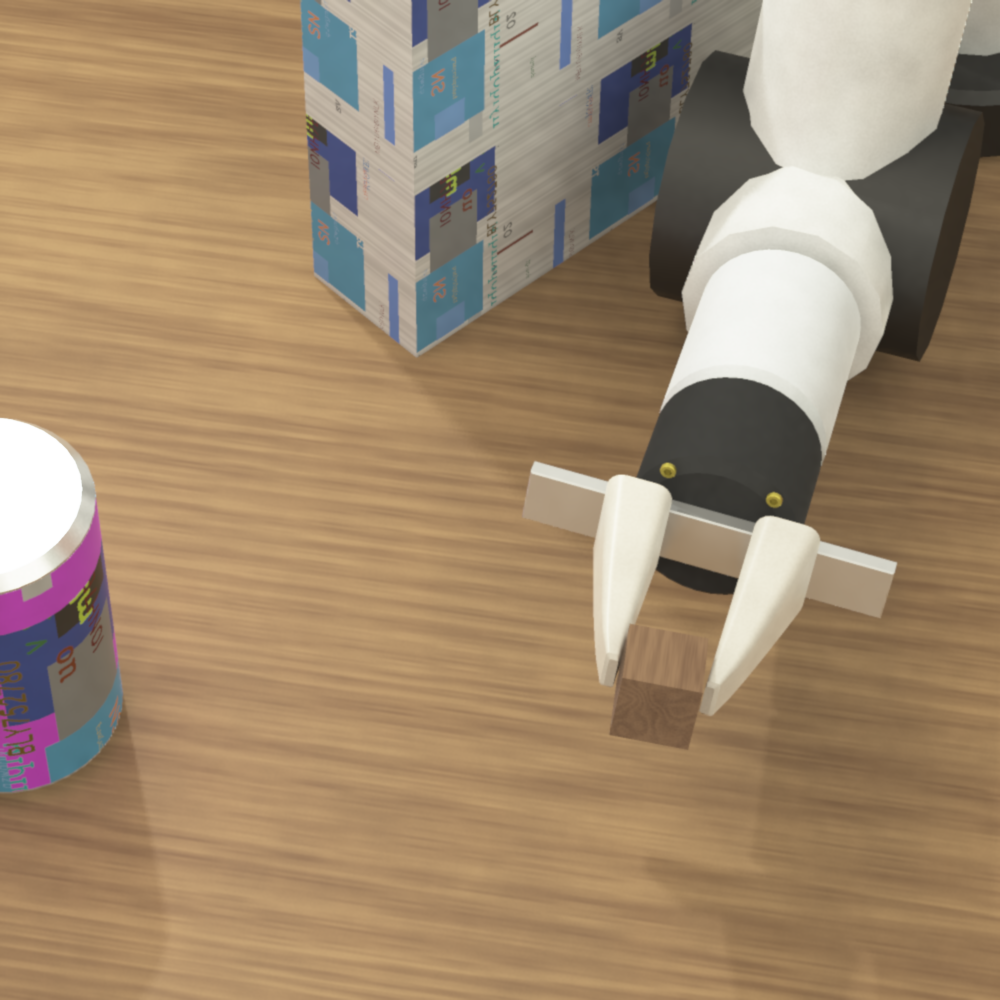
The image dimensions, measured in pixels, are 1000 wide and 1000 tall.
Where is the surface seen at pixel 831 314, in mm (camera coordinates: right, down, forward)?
(111, -62, 1019)

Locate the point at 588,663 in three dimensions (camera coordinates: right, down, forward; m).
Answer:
(0.030, 0.056, 1.044)

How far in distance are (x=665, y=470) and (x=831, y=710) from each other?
0.430ft

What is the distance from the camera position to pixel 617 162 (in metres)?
1.16

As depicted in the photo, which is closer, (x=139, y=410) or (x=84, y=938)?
(x=84, y=938)

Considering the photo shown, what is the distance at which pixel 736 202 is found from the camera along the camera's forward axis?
1.06 meters

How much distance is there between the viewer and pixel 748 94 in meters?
1.07

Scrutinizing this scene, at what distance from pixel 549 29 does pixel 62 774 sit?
1.019ft

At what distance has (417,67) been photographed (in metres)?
1.03

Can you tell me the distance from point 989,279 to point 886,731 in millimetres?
223

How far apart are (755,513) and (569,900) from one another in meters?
0.14

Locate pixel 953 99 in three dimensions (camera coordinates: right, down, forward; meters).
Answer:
(0.176, -0.156, 1.187)

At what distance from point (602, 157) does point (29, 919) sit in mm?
367

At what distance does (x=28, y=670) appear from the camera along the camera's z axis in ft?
3.14

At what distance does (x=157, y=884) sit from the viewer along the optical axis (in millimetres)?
983

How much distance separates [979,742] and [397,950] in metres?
0.21

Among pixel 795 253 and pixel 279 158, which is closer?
pixel 795 253

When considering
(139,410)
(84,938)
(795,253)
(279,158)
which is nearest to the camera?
(84,938)

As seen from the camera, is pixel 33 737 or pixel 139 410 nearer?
pixel 33 737

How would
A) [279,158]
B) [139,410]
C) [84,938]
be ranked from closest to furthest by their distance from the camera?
[84,938] < [139,410] < [279,158]

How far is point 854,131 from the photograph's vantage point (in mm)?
1047

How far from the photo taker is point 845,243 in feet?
3.40

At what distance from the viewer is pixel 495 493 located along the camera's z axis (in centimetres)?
109.4
